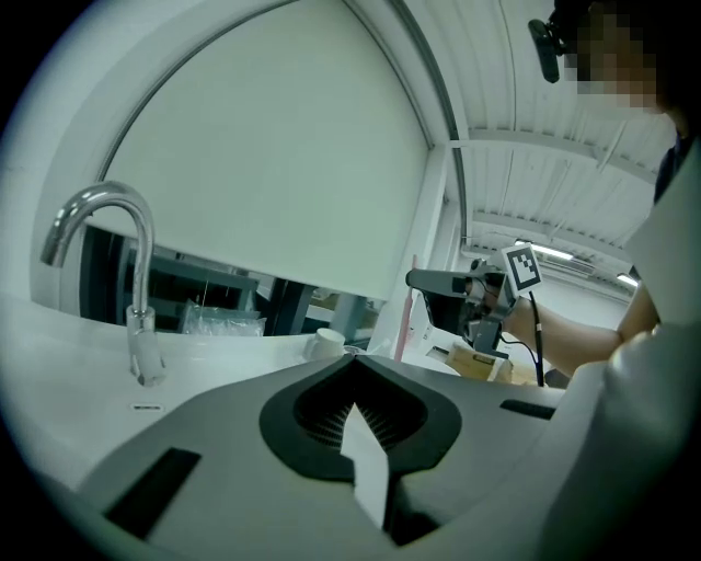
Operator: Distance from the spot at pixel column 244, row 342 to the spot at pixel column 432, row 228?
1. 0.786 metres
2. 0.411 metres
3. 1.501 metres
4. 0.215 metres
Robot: 3.
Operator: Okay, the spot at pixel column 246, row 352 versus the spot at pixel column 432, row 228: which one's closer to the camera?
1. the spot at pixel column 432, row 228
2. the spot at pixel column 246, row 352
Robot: 2.
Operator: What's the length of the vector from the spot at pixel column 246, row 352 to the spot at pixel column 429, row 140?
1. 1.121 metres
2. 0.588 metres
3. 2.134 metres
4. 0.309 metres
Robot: 3.
